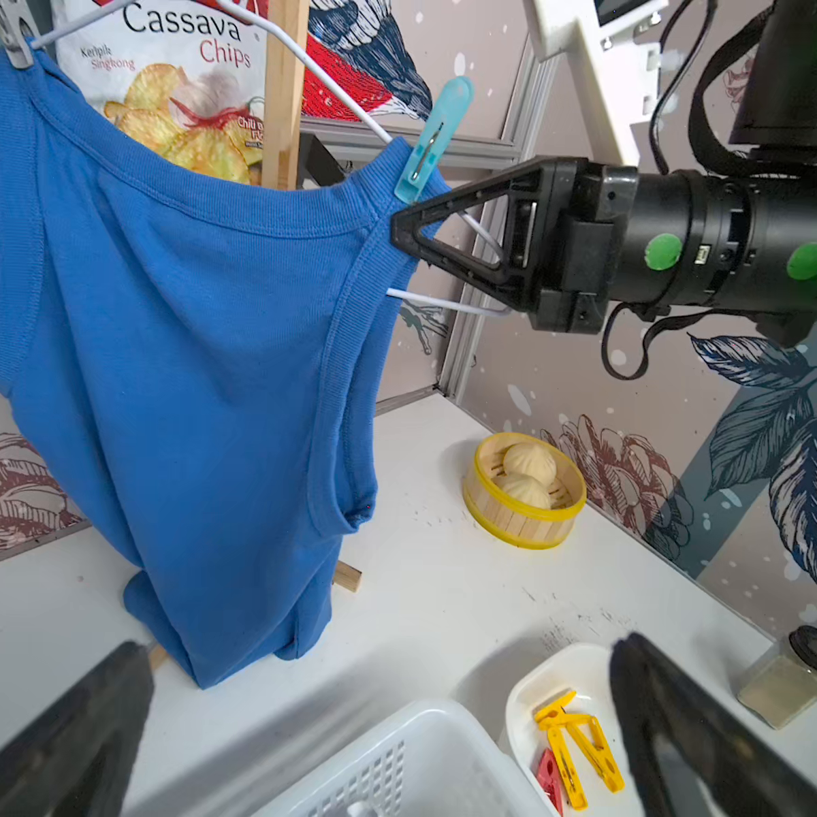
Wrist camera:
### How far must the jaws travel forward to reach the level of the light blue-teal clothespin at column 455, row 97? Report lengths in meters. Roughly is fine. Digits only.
0.20

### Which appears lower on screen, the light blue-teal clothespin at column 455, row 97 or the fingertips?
the fingertips

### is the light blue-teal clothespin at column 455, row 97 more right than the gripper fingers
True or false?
true

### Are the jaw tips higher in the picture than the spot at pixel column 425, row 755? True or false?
true

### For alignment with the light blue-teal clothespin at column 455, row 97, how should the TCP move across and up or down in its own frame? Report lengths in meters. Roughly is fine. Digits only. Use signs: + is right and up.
0.04, 0.11

